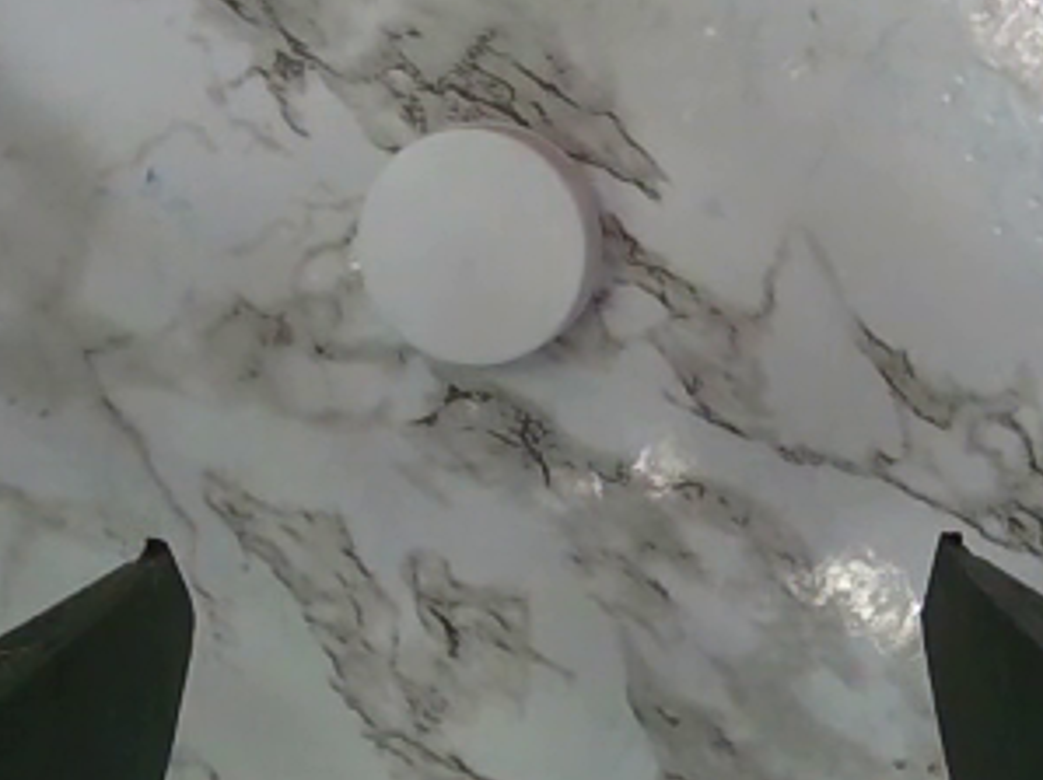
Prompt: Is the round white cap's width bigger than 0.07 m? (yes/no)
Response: No.

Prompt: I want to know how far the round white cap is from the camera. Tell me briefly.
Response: The depth is 0.223 m.

